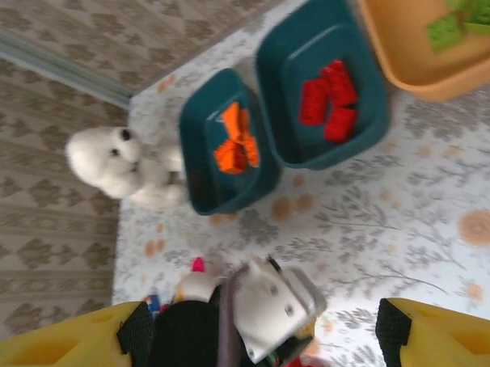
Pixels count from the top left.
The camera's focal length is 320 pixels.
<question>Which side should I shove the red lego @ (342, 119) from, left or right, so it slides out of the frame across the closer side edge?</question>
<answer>Left.</answer>
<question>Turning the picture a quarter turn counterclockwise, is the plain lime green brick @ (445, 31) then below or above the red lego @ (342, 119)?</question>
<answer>Above.</answer>
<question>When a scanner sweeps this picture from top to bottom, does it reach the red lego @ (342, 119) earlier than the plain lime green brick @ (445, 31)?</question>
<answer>No.</answer>
